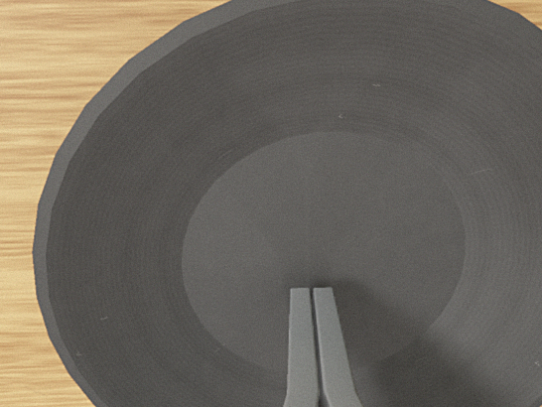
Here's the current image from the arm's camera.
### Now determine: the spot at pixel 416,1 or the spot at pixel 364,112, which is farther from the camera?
The spot at pixel 364,112

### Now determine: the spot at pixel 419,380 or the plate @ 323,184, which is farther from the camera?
The spot at pixel 419,380

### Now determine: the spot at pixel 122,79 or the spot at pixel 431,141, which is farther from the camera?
The spot at pixel 431,141

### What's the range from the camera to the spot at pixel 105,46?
9.7 centimetres

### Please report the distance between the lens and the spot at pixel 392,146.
10.5 centimetres

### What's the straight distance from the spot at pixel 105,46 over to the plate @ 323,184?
6.2 centimetres

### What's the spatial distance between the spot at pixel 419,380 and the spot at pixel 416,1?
10.9 centimetres

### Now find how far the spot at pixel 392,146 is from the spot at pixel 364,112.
1.3 centimetres

